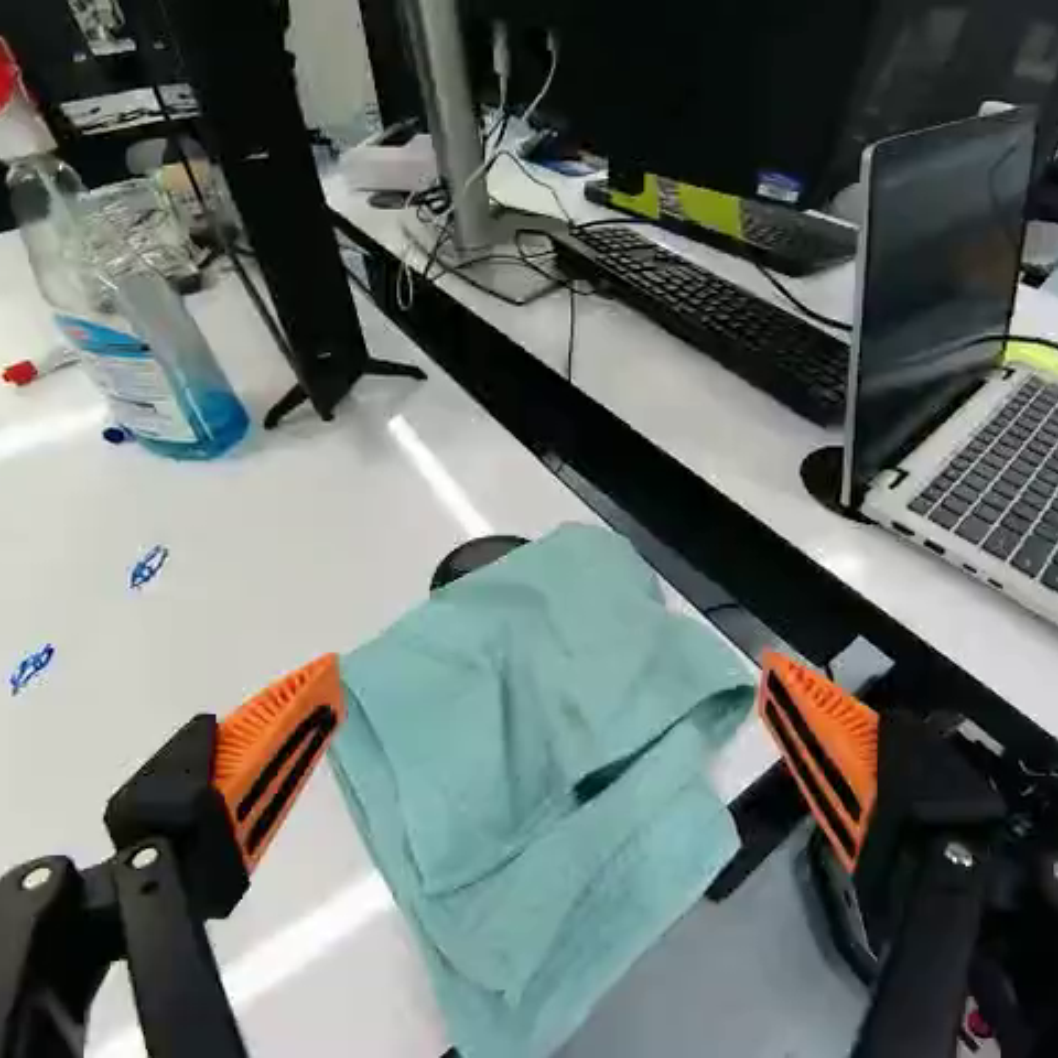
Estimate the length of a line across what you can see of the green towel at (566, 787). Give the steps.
Physical size ≈ 19.9 cm
Endpoints: (460, 582), (647, 944)
Size in pixels = √((647 - 460)² + (944 - 582)²) = 407 px
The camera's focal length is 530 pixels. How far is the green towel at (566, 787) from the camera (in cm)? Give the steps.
Depth = focal length × physical size / size in pixels = 530 × 19.9 / 407 = 25.9 cm
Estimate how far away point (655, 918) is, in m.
0.217
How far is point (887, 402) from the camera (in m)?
0.369
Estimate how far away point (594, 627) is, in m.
0.286
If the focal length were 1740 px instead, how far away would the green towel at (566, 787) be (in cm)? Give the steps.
Depth = focal length × physical size / size in pixels = 1740 × 19.9 / 407 = 85.1 cm
